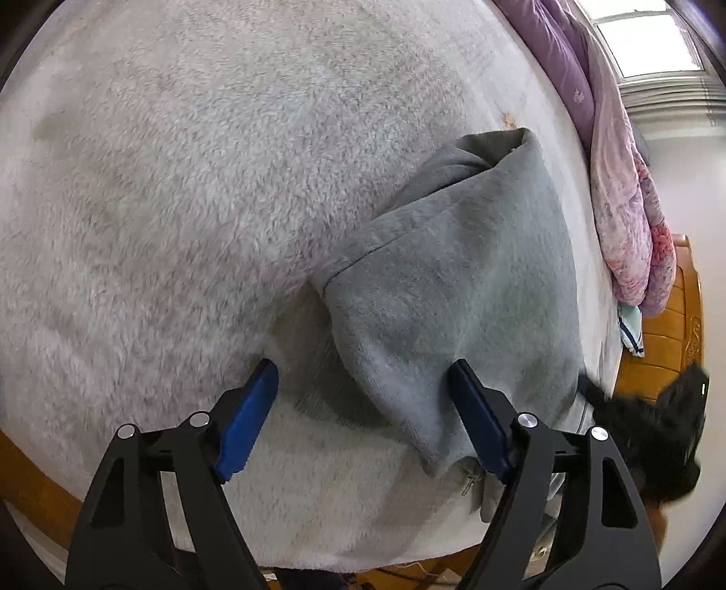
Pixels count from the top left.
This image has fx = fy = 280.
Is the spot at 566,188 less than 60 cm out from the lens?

yes

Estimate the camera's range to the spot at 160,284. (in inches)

3.5 in

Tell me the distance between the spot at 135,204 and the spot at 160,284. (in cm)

3.6 cm

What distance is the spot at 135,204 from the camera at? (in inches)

3.2 in

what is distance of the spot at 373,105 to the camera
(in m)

0.139 m

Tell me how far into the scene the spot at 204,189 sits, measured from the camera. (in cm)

9.7 cm

